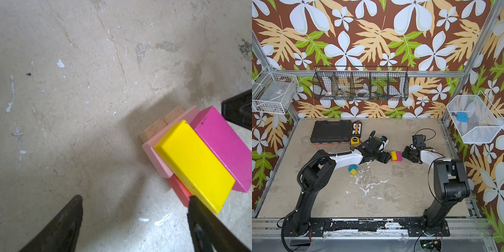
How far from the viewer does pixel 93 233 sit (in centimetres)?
11.3

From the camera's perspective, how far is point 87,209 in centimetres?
11.6

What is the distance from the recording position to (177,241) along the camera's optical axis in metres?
0.124

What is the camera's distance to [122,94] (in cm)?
14.4

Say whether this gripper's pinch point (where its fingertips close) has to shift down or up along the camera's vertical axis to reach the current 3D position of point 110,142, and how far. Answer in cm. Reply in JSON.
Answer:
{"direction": "up", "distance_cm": 3.6}

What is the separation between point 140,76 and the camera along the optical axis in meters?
0.154

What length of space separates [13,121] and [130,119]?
0.315 ft

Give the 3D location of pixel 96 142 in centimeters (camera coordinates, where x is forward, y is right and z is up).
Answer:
(12.9, -2.5, -1.4)

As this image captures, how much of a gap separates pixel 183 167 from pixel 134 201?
0.183 feet

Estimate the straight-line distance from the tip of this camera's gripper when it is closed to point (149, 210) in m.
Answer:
0.040

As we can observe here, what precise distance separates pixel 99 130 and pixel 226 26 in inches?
9.68

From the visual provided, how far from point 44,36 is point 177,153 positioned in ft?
0.514

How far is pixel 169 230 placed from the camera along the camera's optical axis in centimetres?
12.5

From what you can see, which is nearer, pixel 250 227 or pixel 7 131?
pixel 7 131

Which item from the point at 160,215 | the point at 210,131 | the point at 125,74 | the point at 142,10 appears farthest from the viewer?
the point at 142,10

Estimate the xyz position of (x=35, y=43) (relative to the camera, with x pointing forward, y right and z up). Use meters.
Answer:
(0.137, -0.084, 0.072)

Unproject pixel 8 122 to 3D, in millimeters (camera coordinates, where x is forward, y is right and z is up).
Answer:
(118, -92, 3)

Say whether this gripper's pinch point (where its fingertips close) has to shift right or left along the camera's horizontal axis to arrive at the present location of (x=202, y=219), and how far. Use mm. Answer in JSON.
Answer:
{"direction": "right", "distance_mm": 36}

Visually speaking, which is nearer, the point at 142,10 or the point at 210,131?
the point at 210,131

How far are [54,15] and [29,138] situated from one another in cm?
11.8

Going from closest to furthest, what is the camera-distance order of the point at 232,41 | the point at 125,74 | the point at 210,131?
the point at 210,131, the point at 125,74, the point at 232,41

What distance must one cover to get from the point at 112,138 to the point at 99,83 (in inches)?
2.09

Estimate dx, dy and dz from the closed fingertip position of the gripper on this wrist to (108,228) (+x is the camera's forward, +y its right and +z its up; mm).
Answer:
(21, -19, -27)

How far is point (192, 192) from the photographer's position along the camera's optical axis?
0.098 m

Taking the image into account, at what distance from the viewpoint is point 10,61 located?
0.129 meters

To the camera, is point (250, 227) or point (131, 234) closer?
point (131, 234)

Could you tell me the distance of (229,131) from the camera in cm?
10.8
